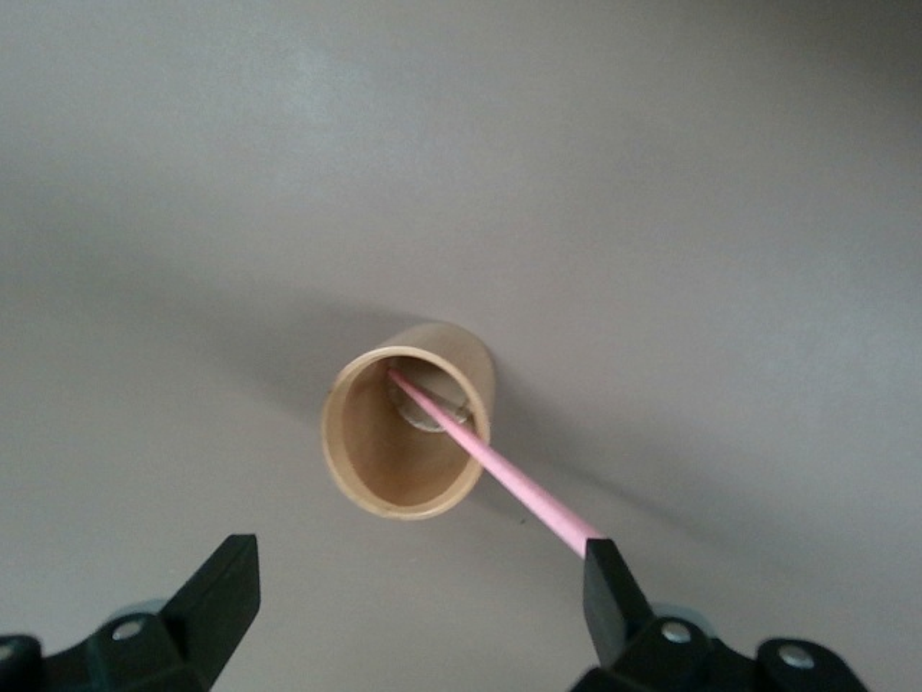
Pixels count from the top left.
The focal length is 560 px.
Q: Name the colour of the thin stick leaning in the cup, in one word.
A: Pink
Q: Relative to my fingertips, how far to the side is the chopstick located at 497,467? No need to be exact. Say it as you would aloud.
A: Twenty-five millimetres to the right.
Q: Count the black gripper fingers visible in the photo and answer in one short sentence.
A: There are two black gripper fingers.
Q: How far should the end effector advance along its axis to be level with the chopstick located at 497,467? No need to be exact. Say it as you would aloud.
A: Sixty-five millimetres.
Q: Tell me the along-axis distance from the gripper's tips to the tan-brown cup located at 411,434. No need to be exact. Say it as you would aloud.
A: One hundred ninety-five millimetres.
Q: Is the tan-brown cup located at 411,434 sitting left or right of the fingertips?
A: Left.
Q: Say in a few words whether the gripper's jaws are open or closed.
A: They are open.
